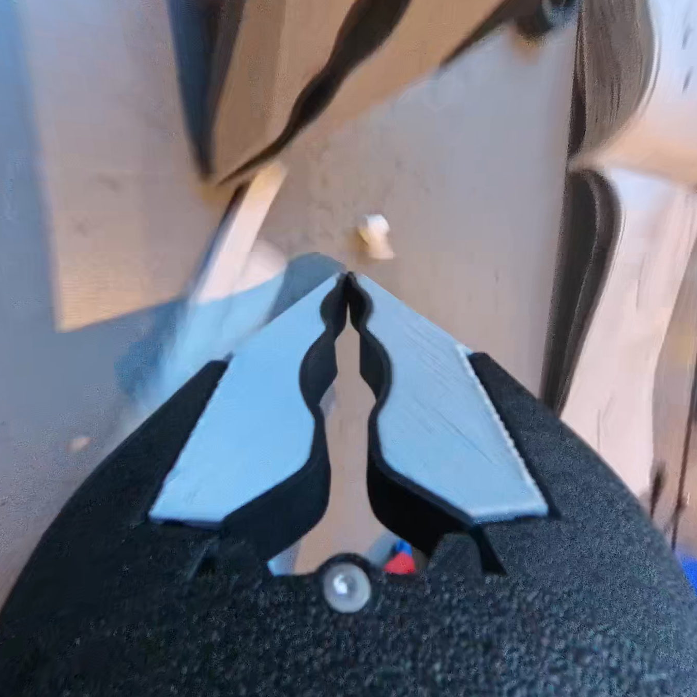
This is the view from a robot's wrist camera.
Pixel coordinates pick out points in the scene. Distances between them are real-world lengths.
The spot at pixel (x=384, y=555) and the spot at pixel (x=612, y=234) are 20.4 cm apart.
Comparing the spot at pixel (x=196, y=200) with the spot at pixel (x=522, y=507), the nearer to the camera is the spot at pixel (x=522, y=507).
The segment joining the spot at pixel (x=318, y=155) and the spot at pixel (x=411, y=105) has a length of 4.9 cm.
